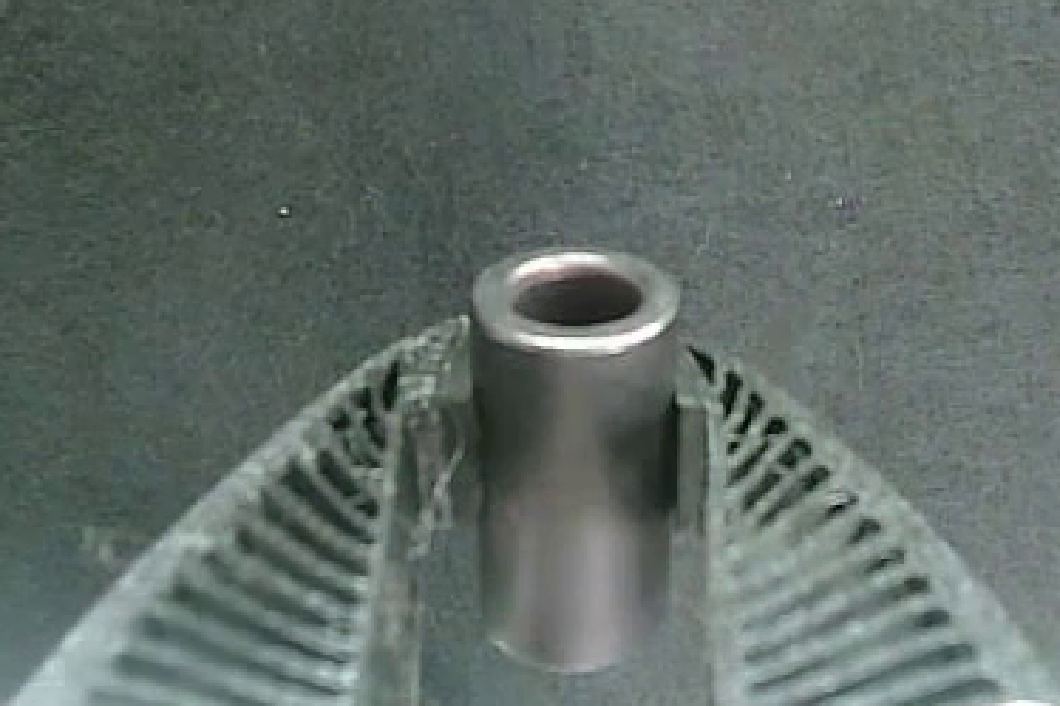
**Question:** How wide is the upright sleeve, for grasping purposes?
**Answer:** 20 millimeters

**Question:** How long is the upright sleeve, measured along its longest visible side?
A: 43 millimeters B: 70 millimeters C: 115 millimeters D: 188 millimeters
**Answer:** A: 43 millimeters

